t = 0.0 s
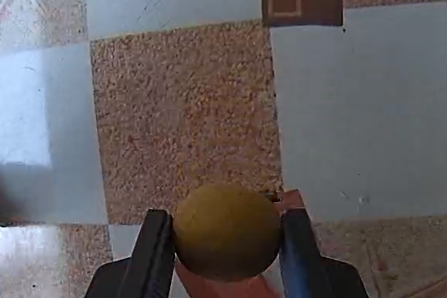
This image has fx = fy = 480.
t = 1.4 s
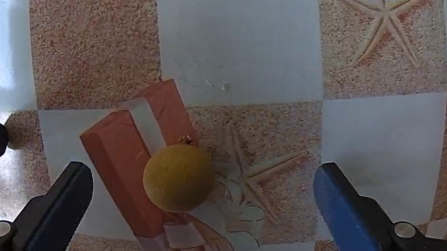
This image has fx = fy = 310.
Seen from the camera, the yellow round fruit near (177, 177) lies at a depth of 0.12 metres.
